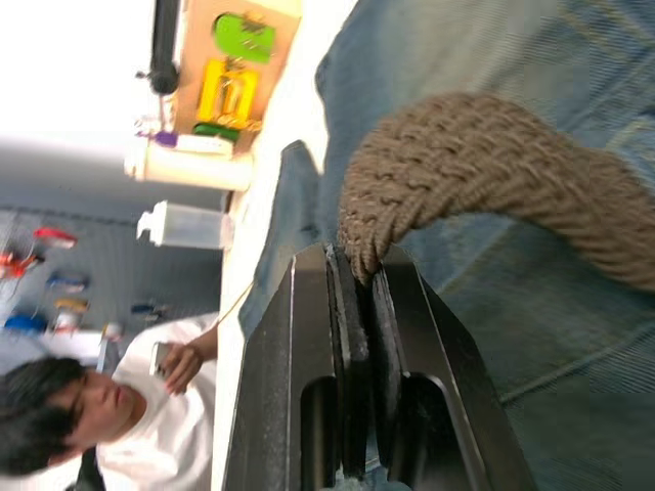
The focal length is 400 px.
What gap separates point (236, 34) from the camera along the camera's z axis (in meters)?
0.49

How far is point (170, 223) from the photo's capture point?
27.44 inches

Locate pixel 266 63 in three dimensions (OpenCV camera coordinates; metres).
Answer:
(-0.078, -0.231, 0.526)

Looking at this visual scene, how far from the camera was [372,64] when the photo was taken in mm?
269

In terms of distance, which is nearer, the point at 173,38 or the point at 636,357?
the point at 636,357

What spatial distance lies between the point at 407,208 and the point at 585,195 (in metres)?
0.03

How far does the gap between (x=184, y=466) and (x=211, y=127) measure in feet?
2.39

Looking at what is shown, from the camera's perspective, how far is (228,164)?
64.0cm

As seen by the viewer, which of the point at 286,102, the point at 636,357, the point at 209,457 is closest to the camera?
the point at 636,357

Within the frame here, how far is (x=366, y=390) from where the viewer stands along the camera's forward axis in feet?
0.20

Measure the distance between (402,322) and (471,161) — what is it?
0.03m

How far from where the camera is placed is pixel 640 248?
7.4 centimetres

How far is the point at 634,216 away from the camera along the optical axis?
7.4cm

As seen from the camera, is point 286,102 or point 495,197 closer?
point 495,197

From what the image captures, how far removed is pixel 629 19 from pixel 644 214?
0.218 ft

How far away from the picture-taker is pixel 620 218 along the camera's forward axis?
7.4cm

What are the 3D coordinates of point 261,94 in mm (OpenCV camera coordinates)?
(-93, -207, 574)
